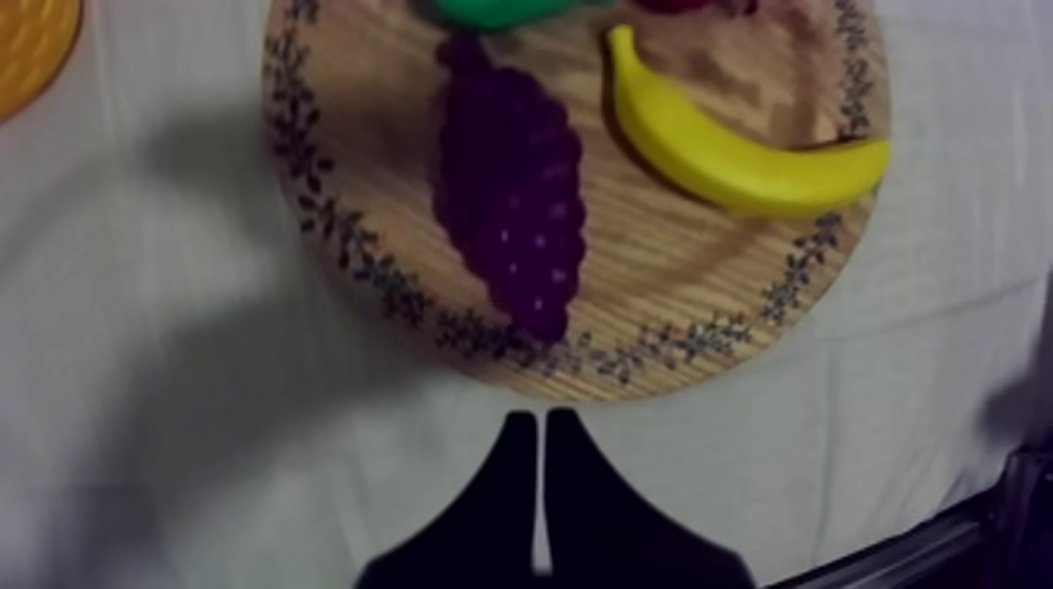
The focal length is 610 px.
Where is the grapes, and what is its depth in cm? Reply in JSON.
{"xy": [510, 196], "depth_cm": 22.8}
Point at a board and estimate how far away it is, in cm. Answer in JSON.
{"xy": [707, 267], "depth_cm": 29.6}
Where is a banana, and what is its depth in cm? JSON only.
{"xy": [738, 158], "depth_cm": 25.4}
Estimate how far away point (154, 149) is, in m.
0.260
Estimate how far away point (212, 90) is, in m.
0.259
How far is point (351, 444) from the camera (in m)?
0.298
